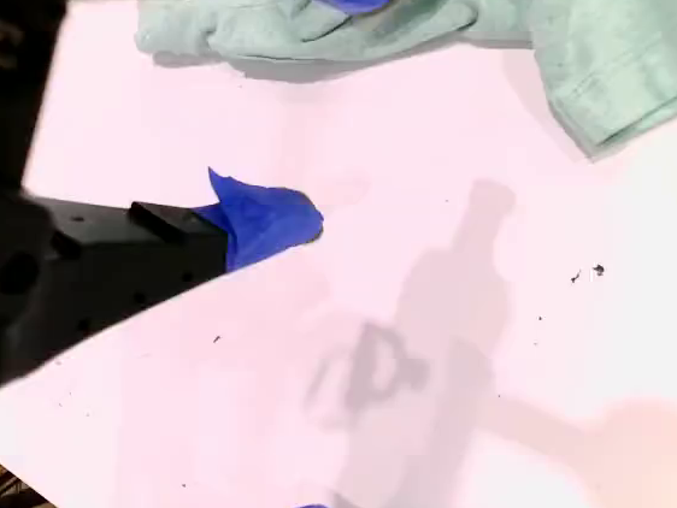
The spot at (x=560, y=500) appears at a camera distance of 6 inches.
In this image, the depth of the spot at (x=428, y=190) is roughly 7 inches.
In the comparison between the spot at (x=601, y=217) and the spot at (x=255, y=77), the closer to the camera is the spot at (x=601, y=217).
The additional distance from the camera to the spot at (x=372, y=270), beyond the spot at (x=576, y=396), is 2 inches.
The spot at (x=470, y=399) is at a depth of 7 inches.
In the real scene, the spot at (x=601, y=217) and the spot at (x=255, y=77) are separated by 7 inches, point to point.
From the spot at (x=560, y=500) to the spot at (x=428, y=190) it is 5 inches.
